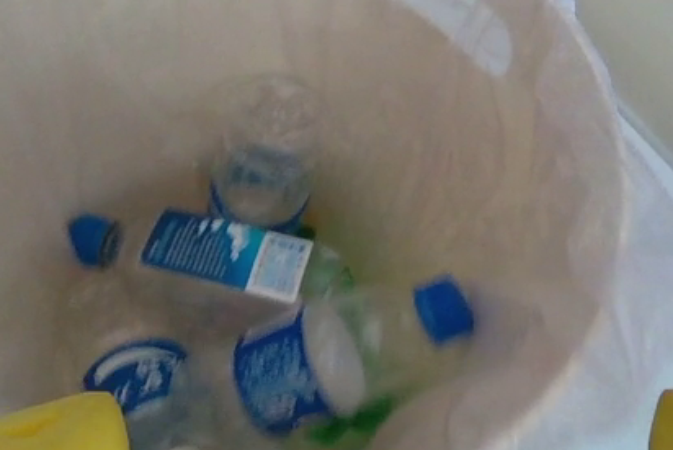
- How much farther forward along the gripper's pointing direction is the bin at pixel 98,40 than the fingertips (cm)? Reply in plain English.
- For the fingertips to be even with the bin at pixel 98,40, the arm must advance 24.0 centimetres.
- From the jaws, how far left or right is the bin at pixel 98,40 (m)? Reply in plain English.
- The left-right offset of the bin at pixel 98,40 with respect to the end effector is 0.138 metres left.
